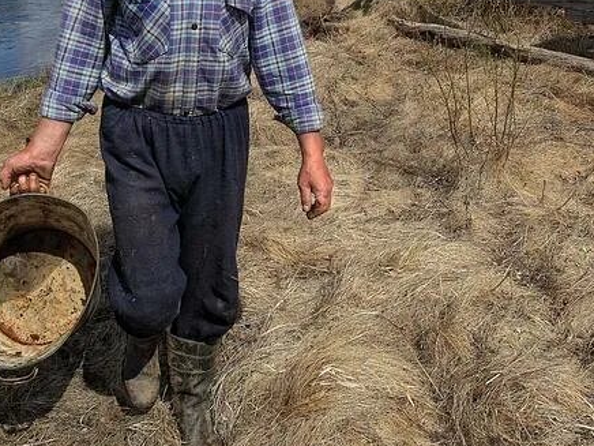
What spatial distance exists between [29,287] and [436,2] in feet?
23.6

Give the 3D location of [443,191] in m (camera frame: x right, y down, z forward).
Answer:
(0.85, -0.18, 4.17)

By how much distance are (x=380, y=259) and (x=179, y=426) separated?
3.87 feet

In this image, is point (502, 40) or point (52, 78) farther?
point (502, 40)

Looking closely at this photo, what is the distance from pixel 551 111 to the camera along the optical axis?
518 centimetres

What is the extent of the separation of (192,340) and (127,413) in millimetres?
458

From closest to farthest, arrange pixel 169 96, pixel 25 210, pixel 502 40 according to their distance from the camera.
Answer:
pixel 169 96
pixel 25 210
pixel 502 40

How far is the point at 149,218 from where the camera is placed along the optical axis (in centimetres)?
227

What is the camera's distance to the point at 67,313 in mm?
2924

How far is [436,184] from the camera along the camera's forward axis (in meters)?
4.30

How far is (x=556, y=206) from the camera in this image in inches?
150

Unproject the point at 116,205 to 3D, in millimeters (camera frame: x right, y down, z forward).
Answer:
(-525, -59, 2264)

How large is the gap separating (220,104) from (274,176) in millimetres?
2331

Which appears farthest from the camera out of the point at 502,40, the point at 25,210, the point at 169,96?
the point at 502,40

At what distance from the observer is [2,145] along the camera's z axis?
6.08 metres

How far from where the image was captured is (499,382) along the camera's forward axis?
256 centimetres

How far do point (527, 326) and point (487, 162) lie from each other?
157 cm

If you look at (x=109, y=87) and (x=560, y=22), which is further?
(x=560, y=22)

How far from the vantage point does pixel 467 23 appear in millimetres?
7757

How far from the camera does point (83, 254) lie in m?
2.90

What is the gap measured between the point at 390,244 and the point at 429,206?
598 millimetres

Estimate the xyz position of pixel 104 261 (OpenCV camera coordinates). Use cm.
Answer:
(-88, 17, 360)

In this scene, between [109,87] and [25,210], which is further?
[25,210]
